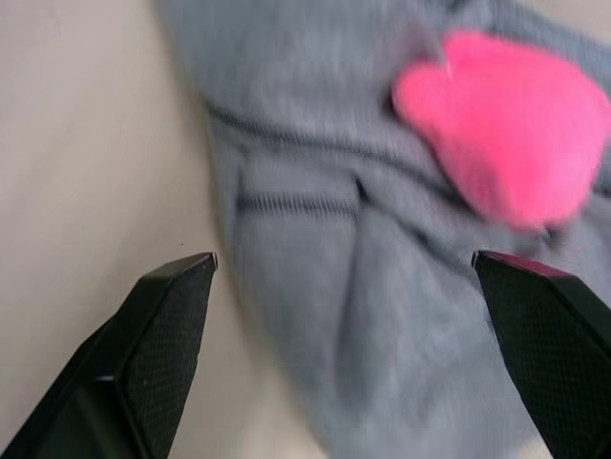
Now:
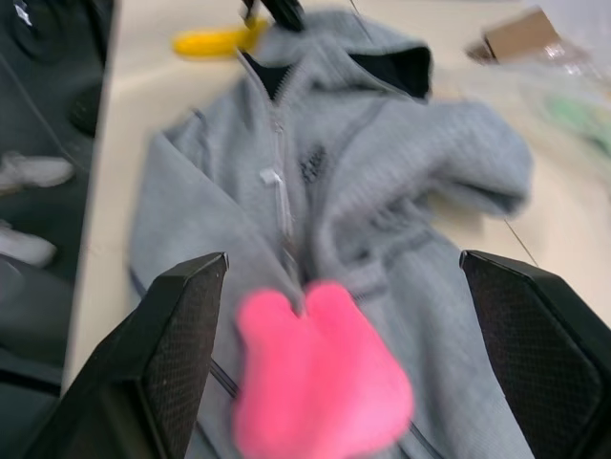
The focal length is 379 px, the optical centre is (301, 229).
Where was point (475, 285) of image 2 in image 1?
on the gripper
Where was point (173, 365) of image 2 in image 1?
on the gripper
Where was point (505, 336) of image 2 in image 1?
on the gripper
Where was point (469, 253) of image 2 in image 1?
on the gripper
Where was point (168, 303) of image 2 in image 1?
on the gripper
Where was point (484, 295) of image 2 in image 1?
on the gripper
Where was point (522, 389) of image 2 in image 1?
on the gripper
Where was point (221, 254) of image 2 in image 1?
on the gripper
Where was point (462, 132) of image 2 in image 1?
out of view
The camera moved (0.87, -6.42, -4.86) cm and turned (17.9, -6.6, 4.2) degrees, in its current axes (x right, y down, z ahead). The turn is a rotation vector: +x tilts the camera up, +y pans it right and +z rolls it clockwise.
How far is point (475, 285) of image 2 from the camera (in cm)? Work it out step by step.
Same point in image 1: it moves with the camera, so can't triangulate
Depth ≈ 9.6 cm
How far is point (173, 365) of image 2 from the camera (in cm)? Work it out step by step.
Same point in image 1: it moves with the camera, so can't triangulate
Depth ≈ 6.5 cm
